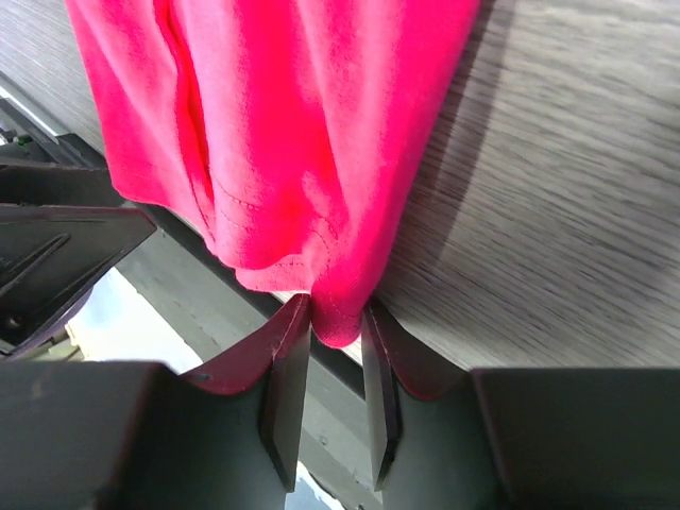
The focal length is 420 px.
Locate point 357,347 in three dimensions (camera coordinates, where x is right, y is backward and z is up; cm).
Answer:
(0.7, -17.1, -3.8)

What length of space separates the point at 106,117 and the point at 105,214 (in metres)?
0.04

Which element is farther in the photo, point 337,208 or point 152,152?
point 152,152

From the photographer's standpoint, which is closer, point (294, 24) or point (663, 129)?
point (663, 129)

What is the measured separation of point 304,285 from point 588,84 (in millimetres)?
108

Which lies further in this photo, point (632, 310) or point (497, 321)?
point (497, 321)

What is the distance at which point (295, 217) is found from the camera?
14.1 cm

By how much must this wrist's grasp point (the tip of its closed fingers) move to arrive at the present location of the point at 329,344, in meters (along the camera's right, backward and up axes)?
(-0.002, -0.005, -0.015)

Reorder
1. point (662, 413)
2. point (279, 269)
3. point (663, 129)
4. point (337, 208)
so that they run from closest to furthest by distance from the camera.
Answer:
point (662, 413)
point (663, 129)
point (337, 208)
point (279, 269)

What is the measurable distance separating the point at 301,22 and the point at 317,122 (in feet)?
0.09

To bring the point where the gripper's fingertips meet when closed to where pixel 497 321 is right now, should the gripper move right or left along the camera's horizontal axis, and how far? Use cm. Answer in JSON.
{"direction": "right", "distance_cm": 4.6}

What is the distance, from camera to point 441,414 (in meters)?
0.05

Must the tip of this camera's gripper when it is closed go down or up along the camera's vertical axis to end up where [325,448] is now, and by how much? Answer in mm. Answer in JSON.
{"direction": "down", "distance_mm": 89}

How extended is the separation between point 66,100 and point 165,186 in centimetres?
16.0

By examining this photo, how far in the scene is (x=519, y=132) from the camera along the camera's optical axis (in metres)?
0.09

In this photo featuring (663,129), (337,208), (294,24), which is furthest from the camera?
(337,208)

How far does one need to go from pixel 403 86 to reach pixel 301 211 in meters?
0.06

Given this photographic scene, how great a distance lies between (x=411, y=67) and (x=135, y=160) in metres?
0.14

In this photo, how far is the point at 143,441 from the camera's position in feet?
0.11

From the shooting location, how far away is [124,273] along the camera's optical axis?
1.161ft

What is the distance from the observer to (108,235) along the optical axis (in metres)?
0.19

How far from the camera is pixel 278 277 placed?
0.16 m

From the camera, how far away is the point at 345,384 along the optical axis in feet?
0.60

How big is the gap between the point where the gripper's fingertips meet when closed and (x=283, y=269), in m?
0.03

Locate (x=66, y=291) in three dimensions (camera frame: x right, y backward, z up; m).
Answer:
(-0.127, -0.191, -0.017)

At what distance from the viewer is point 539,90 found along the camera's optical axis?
83 mm

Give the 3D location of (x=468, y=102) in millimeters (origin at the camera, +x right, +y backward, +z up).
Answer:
(29, -94, 35)
